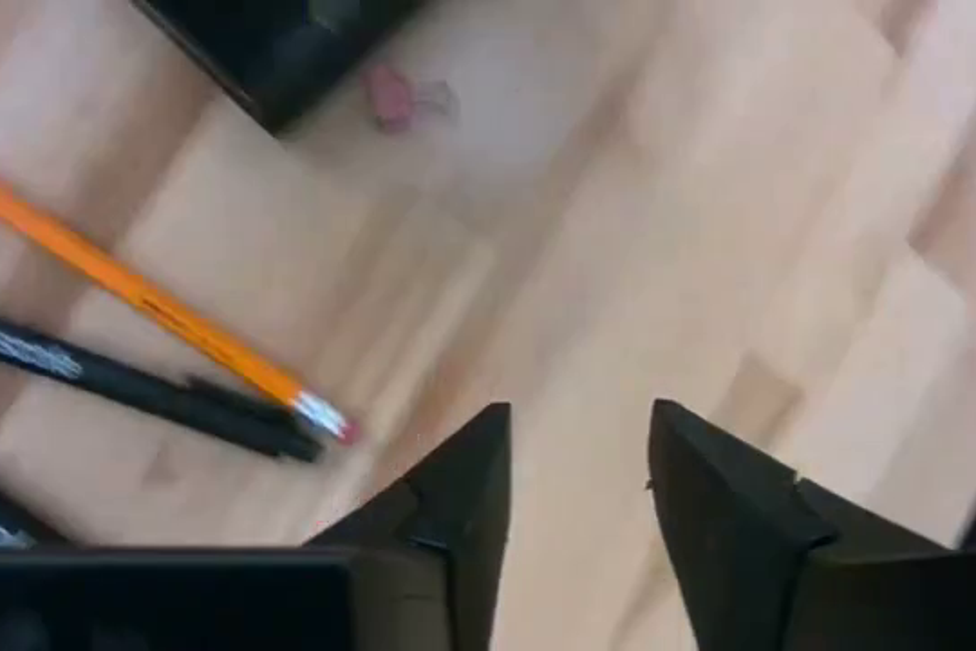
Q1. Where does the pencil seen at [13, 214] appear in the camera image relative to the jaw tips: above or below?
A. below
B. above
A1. B

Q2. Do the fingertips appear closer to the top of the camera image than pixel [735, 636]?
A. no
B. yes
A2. B

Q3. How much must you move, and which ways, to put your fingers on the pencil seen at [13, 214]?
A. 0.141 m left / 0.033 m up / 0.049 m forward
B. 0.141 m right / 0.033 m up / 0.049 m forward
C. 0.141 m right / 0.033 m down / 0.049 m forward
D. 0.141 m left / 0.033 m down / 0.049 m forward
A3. A

